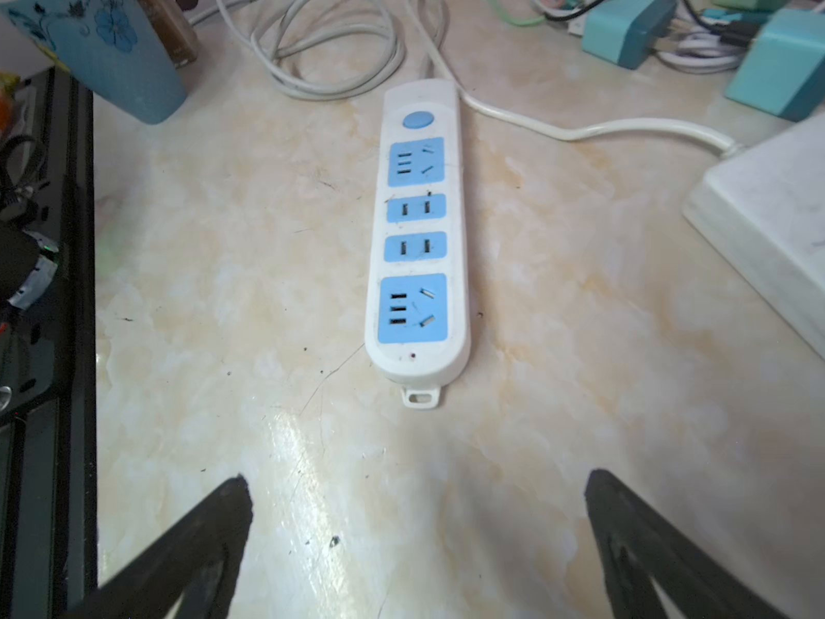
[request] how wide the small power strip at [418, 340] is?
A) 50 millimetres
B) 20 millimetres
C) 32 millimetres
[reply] A) 50 millimetres
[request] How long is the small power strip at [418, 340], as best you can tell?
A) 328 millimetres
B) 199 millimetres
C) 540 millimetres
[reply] B) 199 millimetres
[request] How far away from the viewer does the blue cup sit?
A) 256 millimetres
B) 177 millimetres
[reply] A) 256 millimetres
